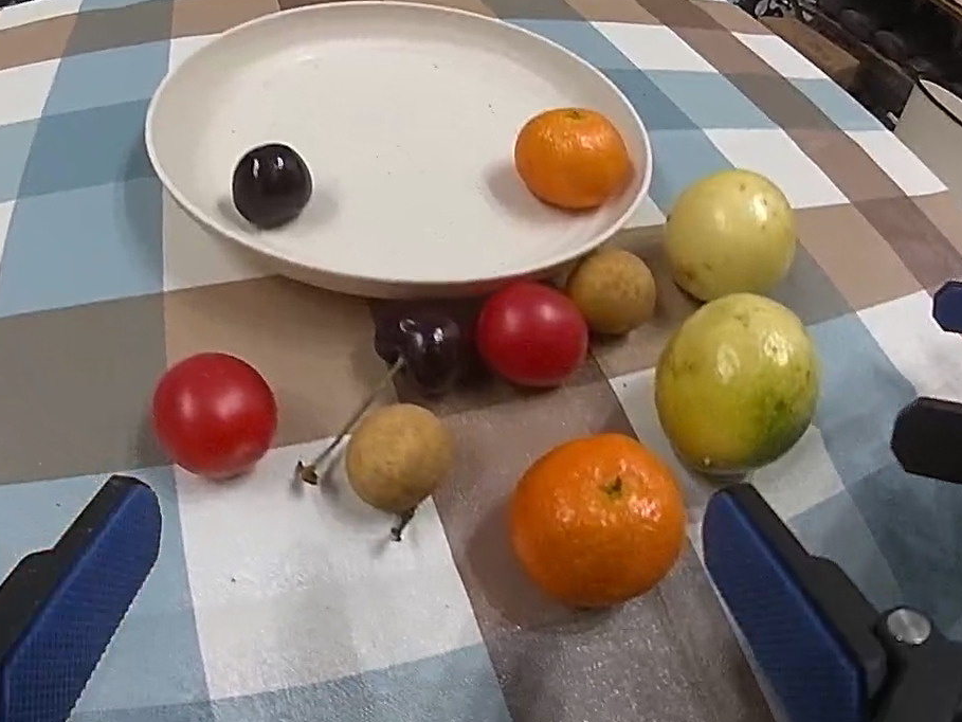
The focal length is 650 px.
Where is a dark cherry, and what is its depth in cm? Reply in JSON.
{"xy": [268, 184], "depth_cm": 21.6}
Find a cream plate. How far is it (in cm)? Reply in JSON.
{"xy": [403, 108], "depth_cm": 29.2}
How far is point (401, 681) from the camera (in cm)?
13.5
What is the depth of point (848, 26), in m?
1.329
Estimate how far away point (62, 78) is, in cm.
30.0
